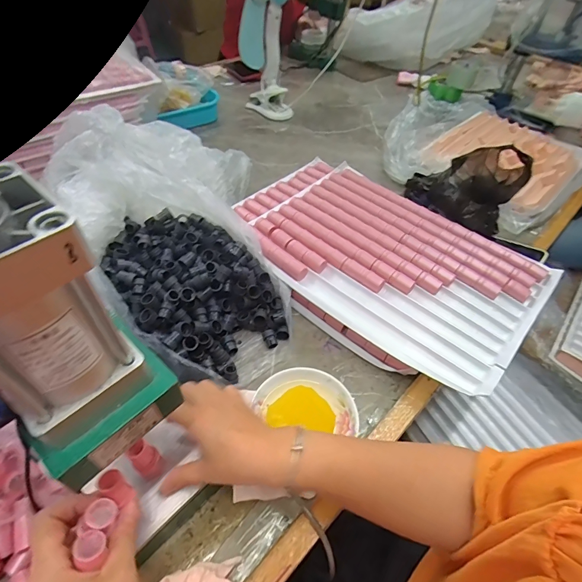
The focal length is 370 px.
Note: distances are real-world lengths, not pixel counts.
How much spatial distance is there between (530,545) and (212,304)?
0.44 metres

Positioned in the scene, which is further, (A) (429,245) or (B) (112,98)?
(B) (112,98)

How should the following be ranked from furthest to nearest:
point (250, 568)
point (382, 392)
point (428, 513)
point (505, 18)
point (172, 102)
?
point (505, 18), point (172, 102), point (382, 392), point (250, 568), point (428, 513)

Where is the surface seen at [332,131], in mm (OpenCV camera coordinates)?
(116, -447, 1026)

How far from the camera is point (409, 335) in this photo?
50.6 cm

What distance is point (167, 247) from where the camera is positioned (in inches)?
22.70

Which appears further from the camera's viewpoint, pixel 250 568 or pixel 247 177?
pixel 247 177

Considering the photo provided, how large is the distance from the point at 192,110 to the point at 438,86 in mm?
741

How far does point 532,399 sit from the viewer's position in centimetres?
83.0

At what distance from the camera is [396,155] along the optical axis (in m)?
0.85

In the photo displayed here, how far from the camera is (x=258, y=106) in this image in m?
1.05

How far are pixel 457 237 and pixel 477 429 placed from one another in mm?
441

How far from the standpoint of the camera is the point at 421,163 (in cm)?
83.7

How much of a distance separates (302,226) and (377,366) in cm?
26.4

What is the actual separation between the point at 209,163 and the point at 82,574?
58.7cm

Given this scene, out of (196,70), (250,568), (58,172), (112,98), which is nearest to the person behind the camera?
(250,568)

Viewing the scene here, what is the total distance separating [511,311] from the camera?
0.55m

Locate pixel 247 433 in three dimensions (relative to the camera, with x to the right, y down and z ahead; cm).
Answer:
(-4.1, 13.3, 34.1)

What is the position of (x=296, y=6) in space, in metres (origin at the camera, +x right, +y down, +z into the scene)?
(0.020, -1.025, 1.318)

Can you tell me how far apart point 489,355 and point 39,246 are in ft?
1.68

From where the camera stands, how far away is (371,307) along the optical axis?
0.53 meters

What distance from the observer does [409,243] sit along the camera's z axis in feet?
2.01

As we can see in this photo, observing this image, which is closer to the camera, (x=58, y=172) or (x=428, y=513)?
(x=428, y=513)
